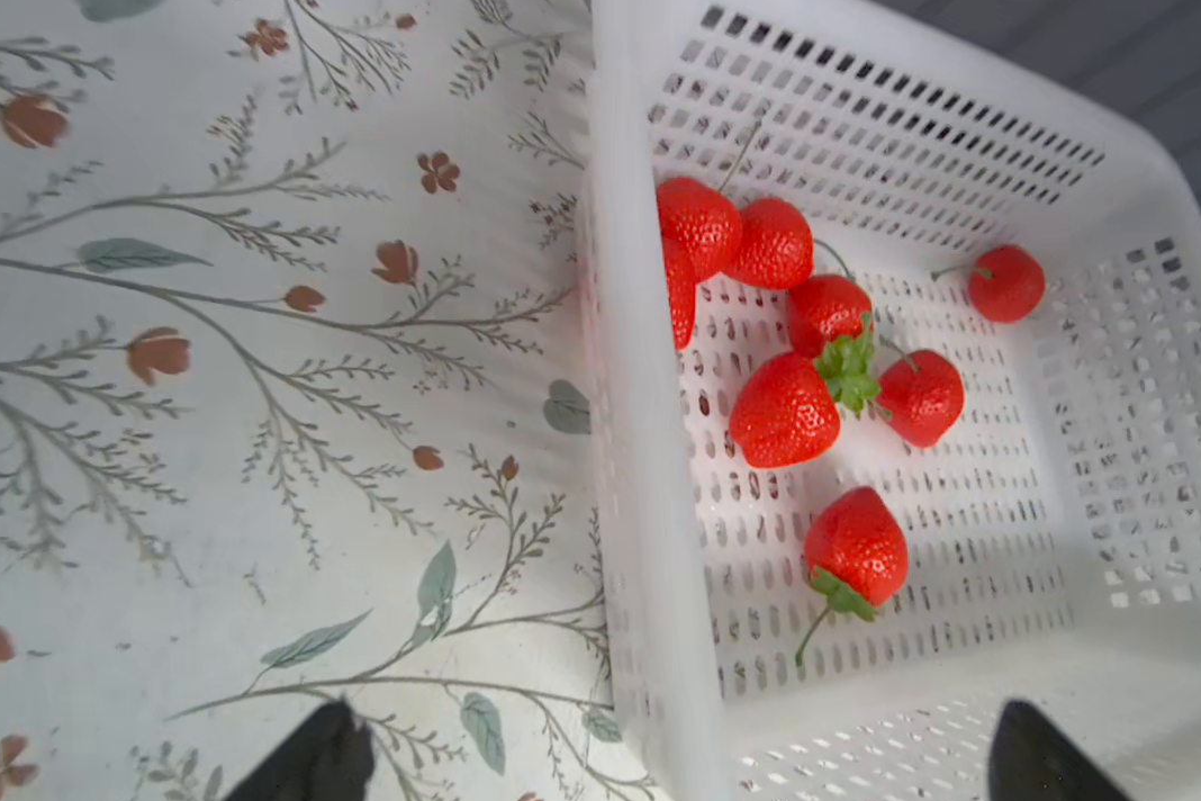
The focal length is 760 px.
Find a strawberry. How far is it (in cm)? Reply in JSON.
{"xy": [856, 552], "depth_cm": 27.6}
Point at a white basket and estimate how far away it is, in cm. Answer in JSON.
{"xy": [1126, 585], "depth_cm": 37.8}
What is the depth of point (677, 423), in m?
0.172
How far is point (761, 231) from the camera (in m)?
0.310
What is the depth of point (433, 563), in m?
0.234
